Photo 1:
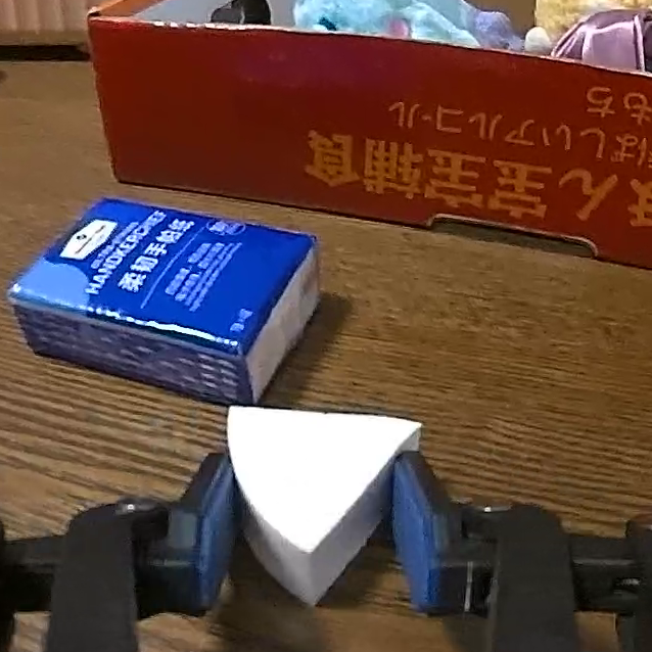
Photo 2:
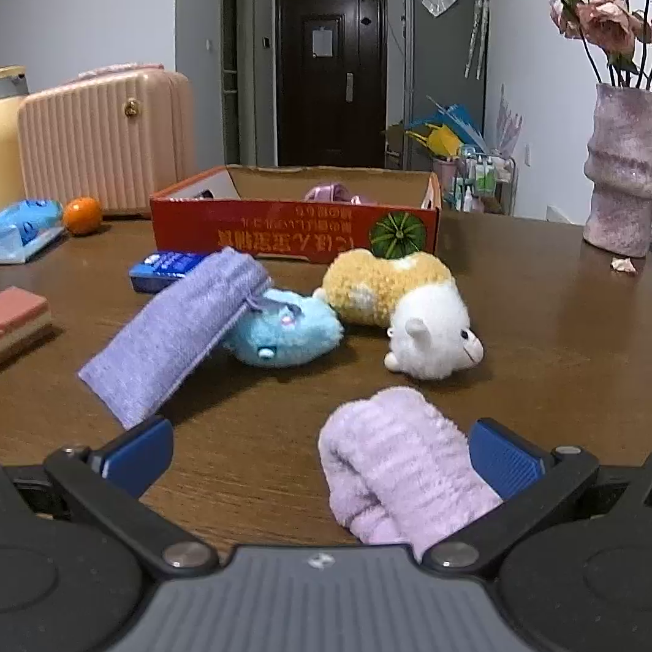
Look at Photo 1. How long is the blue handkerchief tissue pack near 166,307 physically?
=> approximately 8.3 cm
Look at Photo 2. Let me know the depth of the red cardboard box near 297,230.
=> approximately 47.9 cm
